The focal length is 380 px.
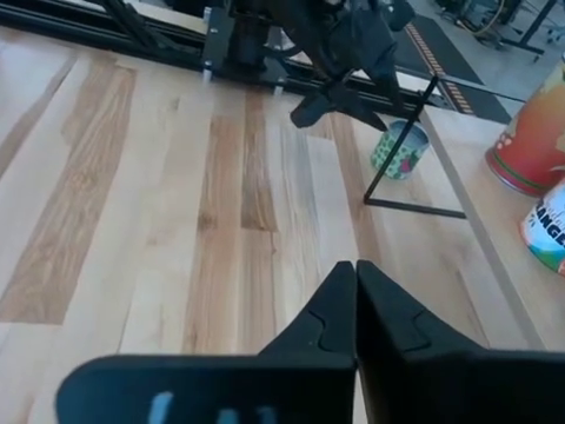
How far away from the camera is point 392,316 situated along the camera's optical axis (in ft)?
0.23

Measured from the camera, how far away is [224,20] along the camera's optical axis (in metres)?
0.64

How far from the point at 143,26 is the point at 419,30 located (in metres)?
3.50

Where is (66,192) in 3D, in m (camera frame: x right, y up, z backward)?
(-0.203, 0.018, -0.376)

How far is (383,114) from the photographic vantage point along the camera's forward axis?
0.63 metres

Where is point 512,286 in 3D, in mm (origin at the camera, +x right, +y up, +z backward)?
(151, -49, -238)

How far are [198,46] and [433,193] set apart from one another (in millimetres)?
417

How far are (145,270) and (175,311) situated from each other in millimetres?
48

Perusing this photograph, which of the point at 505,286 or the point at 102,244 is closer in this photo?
the point at 505,286

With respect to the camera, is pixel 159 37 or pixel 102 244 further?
pixel 159 37

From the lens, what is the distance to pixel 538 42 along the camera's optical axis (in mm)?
3895

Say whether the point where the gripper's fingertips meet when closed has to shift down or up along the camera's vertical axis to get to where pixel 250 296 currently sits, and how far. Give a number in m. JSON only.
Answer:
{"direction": "down", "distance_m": 0.057}

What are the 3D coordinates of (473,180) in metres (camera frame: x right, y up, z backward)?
(0.160, 0.026, -0.307)

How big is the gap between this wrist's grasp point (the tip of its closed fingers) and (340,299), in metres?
0.03

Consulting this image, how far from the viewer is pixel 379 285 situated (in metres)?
0.09

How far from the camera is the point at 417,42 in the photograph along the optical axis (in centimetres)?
314.9

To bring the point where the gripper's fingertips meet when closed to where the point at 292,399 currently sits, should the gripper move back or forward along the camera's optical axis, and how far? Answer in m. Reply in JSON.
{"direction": "back", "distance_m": 0.072}

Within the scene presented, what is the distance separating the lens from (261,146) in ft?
1.63

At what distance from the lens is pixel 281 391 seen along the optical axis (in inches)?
1.39

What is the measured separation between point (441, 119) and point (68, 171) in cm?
37.2

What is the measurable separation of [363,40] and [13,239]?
0.36m

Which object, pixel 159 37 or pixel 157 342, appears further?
pixel 159 37

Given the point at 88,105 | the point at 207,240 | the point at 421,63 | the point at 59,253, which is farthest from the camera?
the point at 421,63

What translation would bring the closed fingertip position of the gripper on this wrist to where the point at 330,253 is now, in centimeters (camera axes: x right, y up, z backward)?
(3.2, -2.6, -30.0)

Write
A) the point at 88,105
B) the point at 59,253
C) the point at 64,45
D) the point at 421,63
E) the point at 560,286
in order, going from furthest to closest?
the point at 421,63 → the point at 64,45 → the point at 88,105 → the point at 59,253 → the point at 560,286

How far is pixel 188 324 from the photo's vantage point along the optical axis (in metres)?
0.32

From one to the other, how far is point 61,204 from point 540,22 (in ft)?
15.87
